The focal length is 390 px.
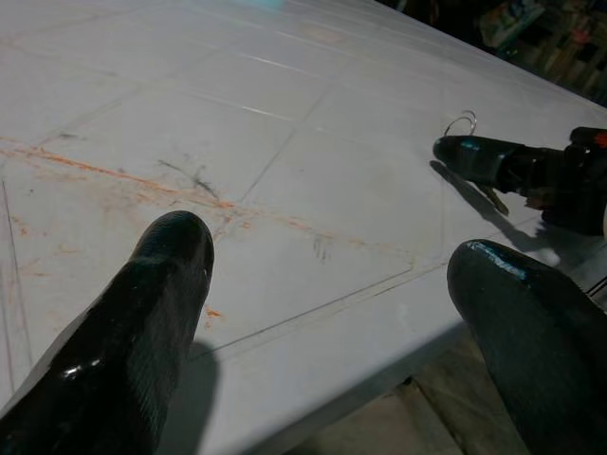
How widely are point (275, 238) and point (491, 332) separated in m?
0.12

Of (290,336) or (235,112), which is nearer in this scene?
(290,336)

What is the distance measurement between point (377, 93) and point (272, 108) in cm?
12.9

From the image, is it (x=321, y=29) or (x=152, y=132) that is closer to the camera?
(x=152, y=132)

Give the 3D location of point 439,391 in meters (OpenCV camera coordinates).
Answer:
(0.324, 0.402, 0.937)

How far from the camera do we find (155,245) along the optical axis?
0.265 feet

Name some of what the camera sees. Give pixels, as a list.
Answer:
- ring [460, 122]

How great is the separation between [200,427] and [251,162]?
0.493 ft

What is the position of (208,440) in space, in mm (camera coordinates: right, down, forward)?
(-29, 63, 113)

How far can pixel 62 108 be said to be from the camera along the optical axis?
224 mm

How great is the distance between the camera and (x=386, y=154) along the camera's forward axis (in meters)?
0.28

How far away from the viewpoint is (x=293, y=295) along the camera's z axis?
16.1 cm

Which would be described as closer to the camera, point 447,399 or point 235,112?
point 235,112

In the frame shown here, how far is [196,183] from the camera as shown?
0.20 metres

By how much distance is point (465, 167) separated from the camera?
0.26 m

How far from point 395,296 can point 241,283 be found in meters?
0.07

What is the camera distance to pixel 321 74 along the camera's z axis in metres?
0.38

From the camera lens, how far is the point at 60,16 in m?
0.33
